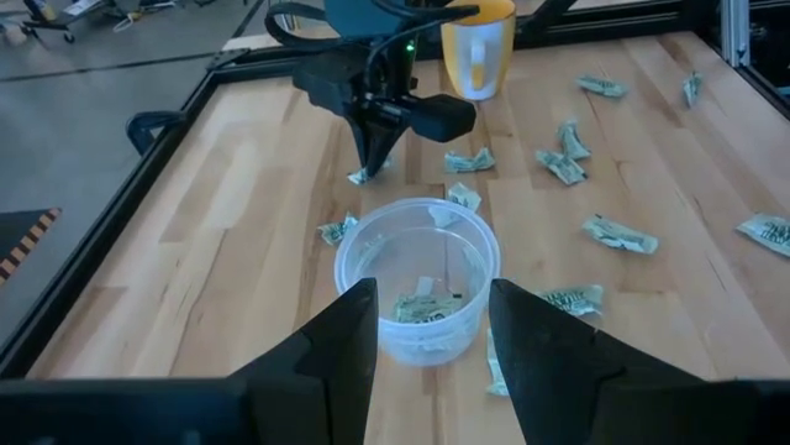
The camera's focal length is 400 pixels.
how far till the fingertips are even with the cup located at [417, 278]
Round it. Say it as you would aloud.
Eight inches
